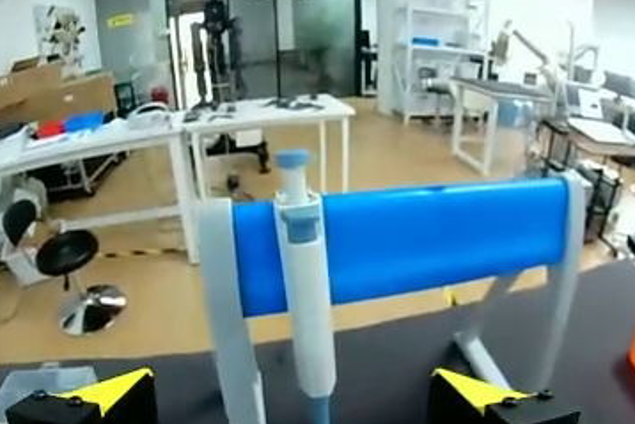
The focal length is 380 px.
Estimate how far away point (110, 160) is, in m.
3.440
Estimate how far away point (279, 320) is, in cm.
161.8
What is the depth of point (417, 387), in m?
0.400
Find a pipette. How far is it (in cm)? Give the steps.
Location: (307, 293)
Edges: (288, 306), (330, 302)
Span in pixels = sqrt((330 - 288)^2 + (306 - 302)^2) = 42 px
Real span ≈ 2.3 cm
Distance from the camera = focal length * real span / span in pixels = 380 * 2.3 / 42 = 20.8 cm
